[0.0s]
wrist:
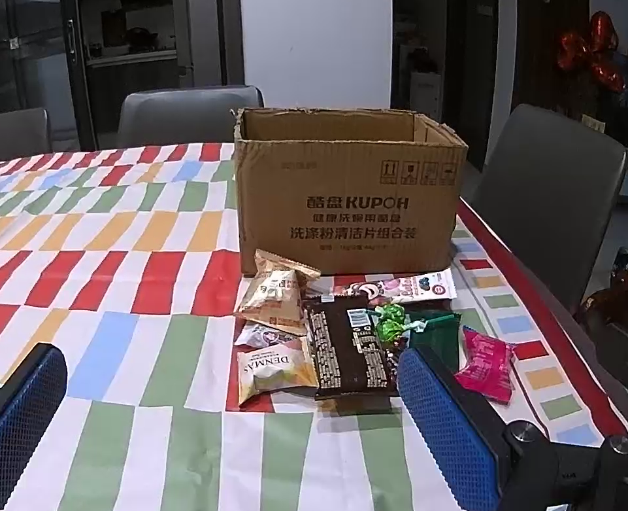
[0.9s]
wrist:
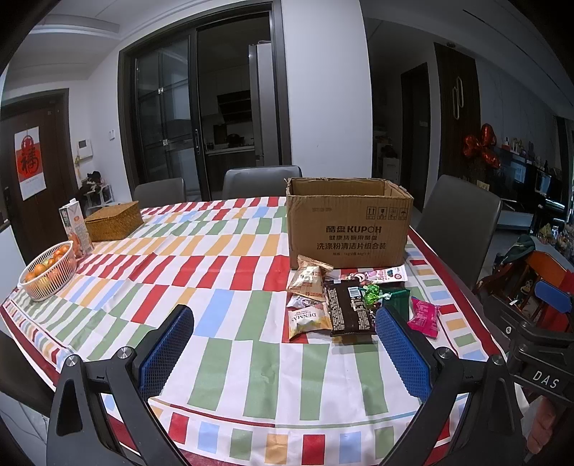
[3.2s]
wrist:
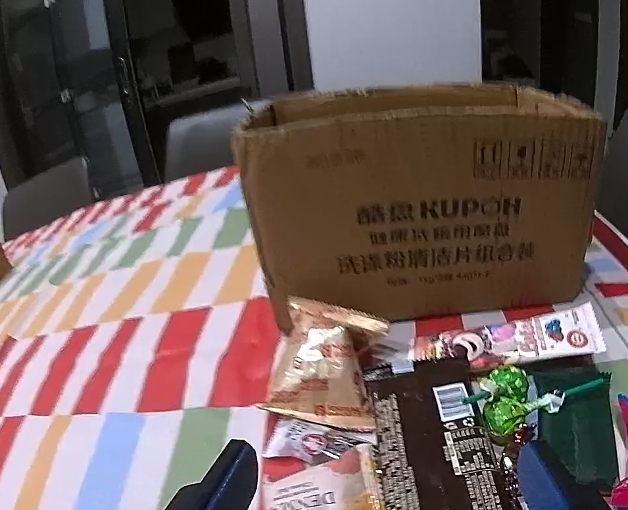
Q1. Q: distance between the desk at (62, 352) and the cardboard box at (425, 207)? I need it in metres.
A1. About 0.360 m

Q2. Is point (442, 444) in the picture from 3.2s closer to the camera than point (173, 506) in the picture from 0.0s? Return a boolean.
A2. True

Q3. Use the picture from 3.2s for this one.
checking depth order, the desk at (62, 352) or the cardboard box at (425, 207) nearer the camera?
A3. The cardboard box

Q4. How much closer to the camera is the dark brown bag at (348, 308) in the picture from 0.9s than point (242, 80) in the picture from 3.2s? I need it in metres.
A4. 1.321 m

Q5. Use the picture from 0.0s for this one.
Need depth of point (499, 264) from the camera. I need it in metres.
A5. About 0.471 m

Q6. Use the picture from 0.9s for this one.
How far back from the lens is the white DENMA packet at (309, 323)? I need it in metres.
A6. About 0.281 m

